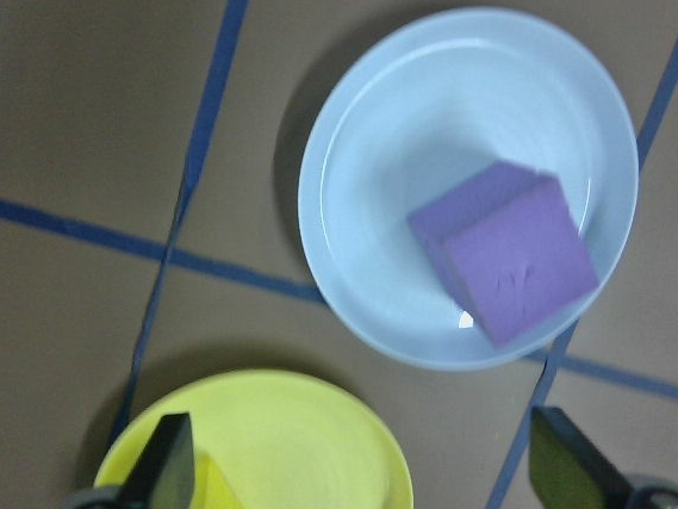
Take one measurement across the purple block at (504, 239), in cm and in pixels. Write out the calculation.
Real span ≈ 8.2 cm
Edges: (468, 179), (550, 315)
Span in pixels = √((550 − 468)² + (315 − 179)²) = 159 px
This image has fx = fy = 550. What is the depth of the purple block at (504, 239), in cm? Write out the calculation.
Distance from the camera = focal length × real span ÷ span in pixels = 550 × 8.2 ÷ 159 = 28.4 cm
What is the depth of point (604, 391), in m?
0.355
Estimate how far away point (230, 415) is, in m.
0.328
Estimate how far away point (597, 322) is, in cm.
34.3
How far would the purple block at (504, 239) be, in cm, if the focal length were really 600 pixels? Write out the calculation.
Distance from the camera = focal length × real span ÷ span in pixels = 600 × 8.2 ÷ 159 = 30.9 cm
